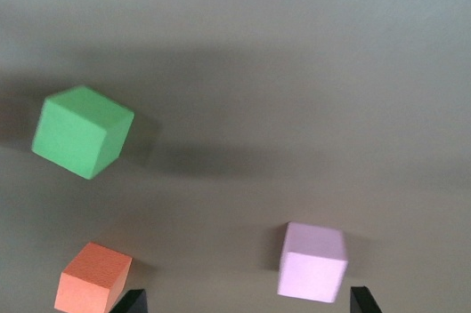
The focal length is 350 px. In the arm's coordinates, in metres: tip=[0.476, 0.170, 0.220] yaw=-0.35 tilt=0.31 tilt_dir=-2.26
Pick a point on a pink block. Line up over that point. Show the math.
Pink block: at (312, 261)
Going straight down, the gripper lands at: (282, 140)
Gap right in the image ~ 0.035 m
Gap up in the image ~ -0.117 m
Image right, in the arm's axes = (cos(yaw), sin(yaw)) = (cos(-0.35), sin(-0.35)) = (0.939, -0.343)
Image up, in the arm's axes = (-sin(yaw), cos(yaw)) = (0.343, 0.939)
Move = gap right * image right + gap up * image up = 0.035 * (0.939, -0.343) + (-0.117) * (0.343, 0.939) = (-0.007, -0.122) m
Goal = tip + move = (0.476, 0.170) + (-0.007, -0.122) = (0.469, 0.048) m
Length of the move = sqrt((-0.007)**2 + (-0.122)**2) = 0.122 m
Already lined up (within 0.02 m)? 0.122 >= 0.02, so no
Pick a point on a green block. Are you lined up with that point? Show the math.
Green block: at (82, 131)
Going straight down, the gripper lands at: (282, 140)
Gap right in the image ~ -0.184 m
Gap up in the image ~ 0.024 m
Image right, in the arm's axes = (cos(yaw), sin(yaw)) = (cos(-0.35), sin(-0.35)) = (0.939, -0.343)
Image up, in the arm's axes = (-sin(yaw), cos(yaw)) = (0.343, 0.939)
Move = gap right * image right + gap up * image up = -0.184 * (0.939, -0.343) + 0.024 * (0.343, 0.939) = (-0.165, 0.086) m
Goal = tip + move = (0.476, 0.170) + (-0.165, 0.086) = (0.311, 0.256) m
Length of the move = sqrt((-0.165)**2 + 0.086**2) = 0.186 m
Lined up (within 0.02 m)? 0.186 >= 0.02, so no
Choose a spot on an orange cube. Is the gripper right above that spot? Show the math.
Orange cube: at (92, 280)
Going straight down, the gripper lands at: (282, 140)
Gap right in the image ~ -0.223 m
Gap up in the image ~ -0.164 m
Image right, in the arm's axes = (cos(yaw), sin(yaw)) = (cos(-0.35), sin(-0.35)) = (0.939, -0.343)
Image up, in the arm's axes = (-sin(yaw), cos(yaw)) = (0.343, 0.939)
Move = gap right * image right + gap up * image up = -0.223 * (0.939, -0.343) + (-0.164) * (0.343, 0.939) = (-0.266, -0.078) m
Goal = tip + move = (0.476, 0.170) + (-0.266, -0.078) = (0.210, 0.092) m
Length of the move = sqrt((-0.266)**2 + (-0.078)**2) = 0.277 m
Lined up (within 0.02 m)? 0.277 >= 0.02, so no
